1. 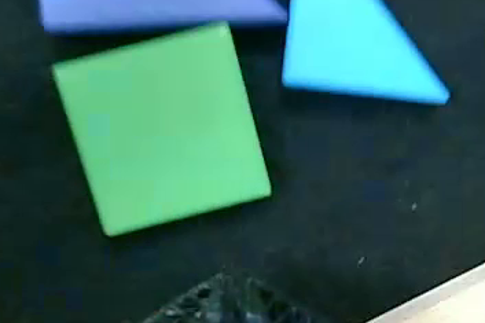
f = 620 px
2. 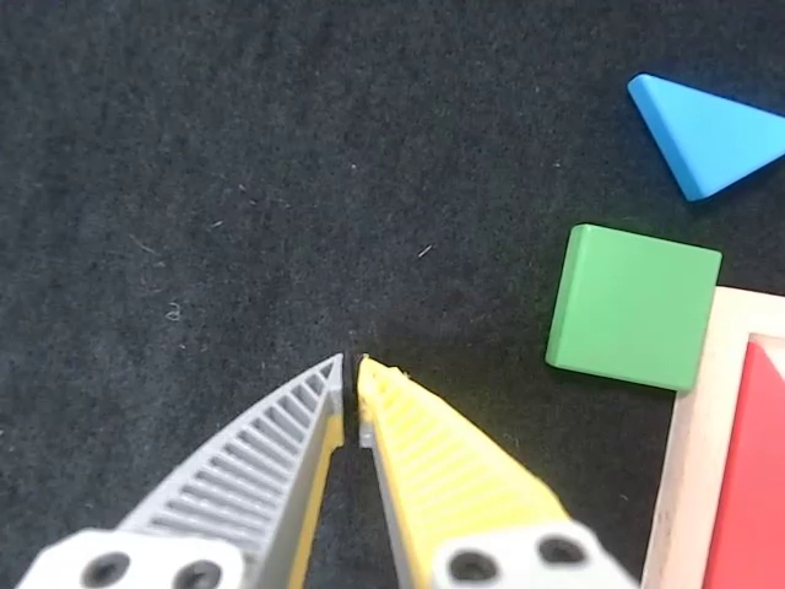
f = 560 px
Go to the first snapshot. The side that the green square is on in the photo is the left.
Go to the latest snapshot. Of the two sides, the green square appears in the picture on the right.
